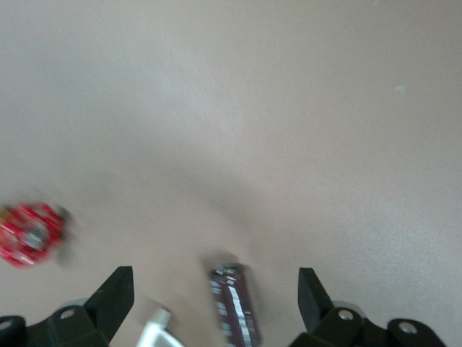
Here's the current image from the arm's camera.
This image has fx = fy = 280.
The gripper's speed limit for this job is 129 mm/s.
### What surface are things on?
They are on a plain, pale grey-beige surface.

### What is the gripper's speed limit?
The gripper's speed limit is 129 mm/s.

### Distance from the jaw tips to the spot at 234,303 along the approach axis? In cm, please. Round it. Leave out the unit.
4

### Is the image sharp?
No, the objects look blurry, while the gripper's fingers are fairly clear.

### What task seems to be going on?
The gripper seems to be moving over a few small items, perhaps to pick one up, though the exact task isn't clear.

